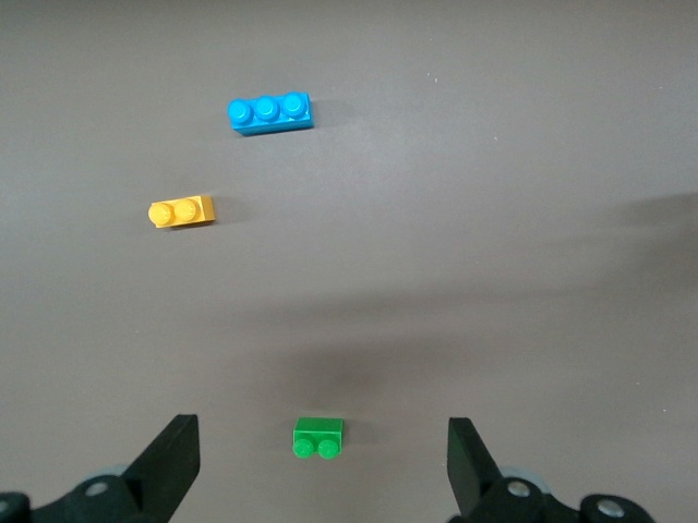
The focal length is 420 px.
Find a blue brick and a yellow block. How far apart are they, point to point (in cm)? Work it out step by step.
Blue brick: pixel (267, 113), depth ≈ 47.9 cm
Yellow block: pixel (192, 209), depth ≈ 50.0 cm
Difference in the image plane ≈ 14.2 cm
Depth difference = 50.0 − 47.9 = 2.1 cm
Straight-line distance = √(difference in the image plane² + depth difference²) = √(14.2² + 2.1²) = 14.4 cm
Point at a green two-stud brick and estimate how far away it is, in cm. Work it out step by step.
Position in the image: (316, 435)
Edge pixels: (293, 437), (341, 439)
Apparent size = √((341 − 293)² + (439 − 437)²) = 48 px
Physical size ≈ 6.2 cm
Depth = focal length × physical size / apparent size = 420 × 6.2 / 48 = 54.2 cm
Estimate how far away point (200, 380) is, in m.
0.577
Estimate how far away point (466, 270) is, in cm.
54.8
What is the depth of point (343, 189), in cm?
53.9
